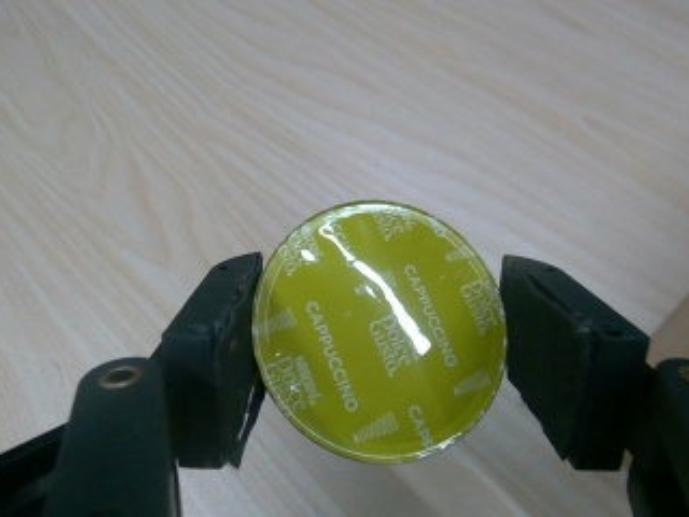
3D dist the yellow capsule at x=380, y=328 to the spot at pixel x=584, y=268 - 141 mm
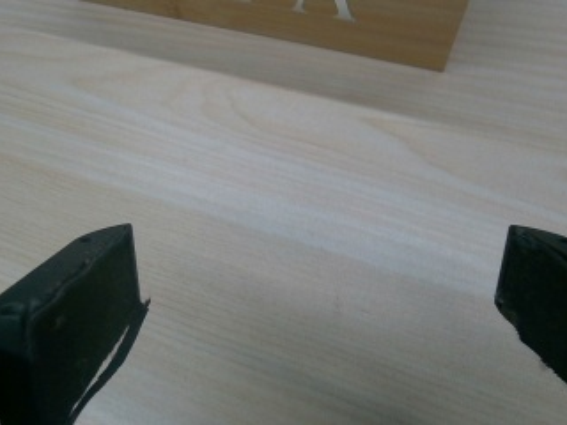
3D dist the tea box at x=369, y=29 to the spot at pixel x=116, y=388 - 188 mm
